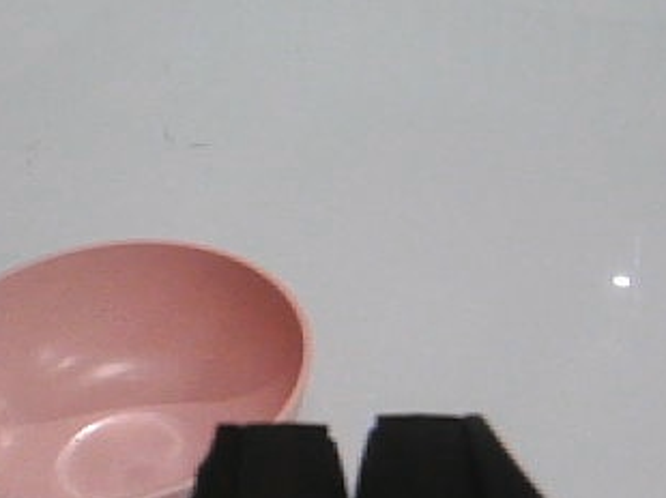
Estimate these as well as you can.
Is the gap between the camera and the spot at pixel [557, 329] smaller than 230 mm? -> No.
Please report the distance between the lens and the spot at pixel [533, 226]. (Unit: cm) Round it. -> Estimated at 52 cm.
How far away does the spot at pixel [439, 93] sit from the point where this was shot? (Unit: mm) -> 645 mm.
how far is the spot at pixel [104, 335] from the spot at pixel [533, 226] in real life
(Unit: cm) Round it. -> About 23 cm, straight-line.
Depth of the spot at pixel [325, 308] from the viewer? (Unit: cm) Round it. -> It's 47 cm away.
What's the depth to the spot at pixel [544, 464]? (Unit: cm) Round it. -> Roughly 40 cm.
